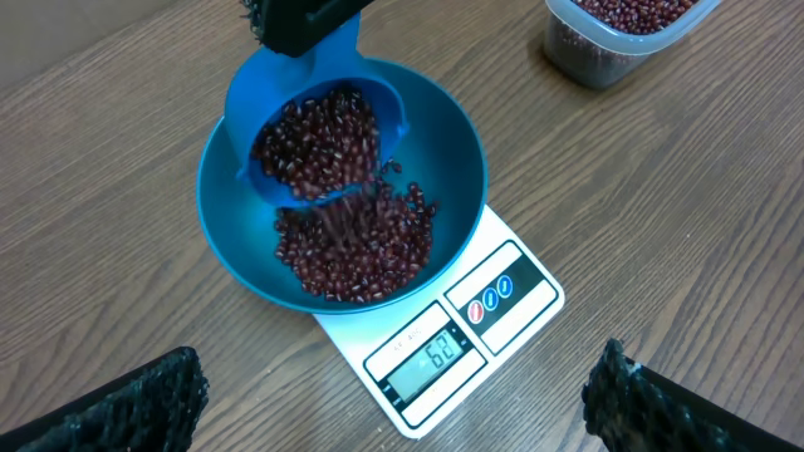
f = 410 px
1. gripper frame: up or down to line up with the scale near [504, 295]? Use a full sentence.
To aim directly at the scale near [504, 295], the end effector must shift, in its own frame, down.
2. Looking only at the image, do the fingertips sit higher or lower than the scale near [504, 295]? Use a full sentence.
The fingertips are lower in the image.
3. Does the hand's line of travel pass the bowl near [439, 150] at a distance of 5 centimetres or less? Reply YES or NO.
YES
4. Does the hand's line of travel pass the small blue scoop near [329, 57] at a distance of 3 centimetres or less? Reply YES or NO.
NO
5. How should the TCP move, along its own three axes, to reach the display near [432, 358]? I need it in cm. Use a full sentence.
The TCP reaches the display near [432, 358] after a tool-frame translation of 2.0 centimetres right, 12.9 centimetres down and 13.8 centimetres forward.
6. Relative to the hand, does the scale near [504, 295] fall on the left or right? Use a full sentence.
Measured against the claw, the scale near [504, 295] lies right.
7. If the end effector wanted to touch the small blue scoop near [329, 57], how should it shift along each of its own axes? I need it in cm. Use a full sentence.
The TCP reaches the small blue scoop near [329, 57] after a tool-frame translation of 2.7 centimetres left, 6.2 centimetres up and 9.5 centimetres forward.
